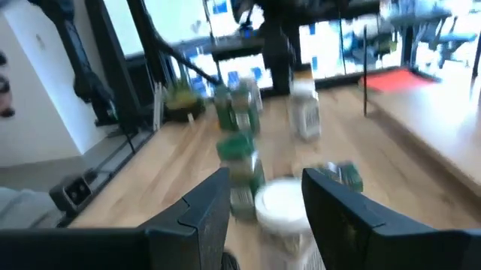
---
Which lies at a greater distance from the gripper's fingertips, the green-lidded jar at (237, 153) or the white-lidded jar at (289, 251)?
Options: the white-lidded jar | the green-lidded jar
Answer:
the green-lidded jar
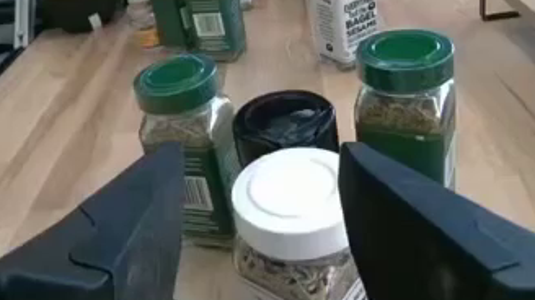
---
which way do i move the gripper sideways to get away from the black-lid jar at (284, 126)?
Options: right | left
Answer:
left
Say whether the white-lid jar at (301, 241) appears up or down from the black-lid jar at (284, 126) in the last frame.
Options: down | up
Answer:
down
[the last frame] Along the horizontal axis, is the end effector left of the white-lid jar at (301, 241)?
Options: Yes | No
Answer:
Yes
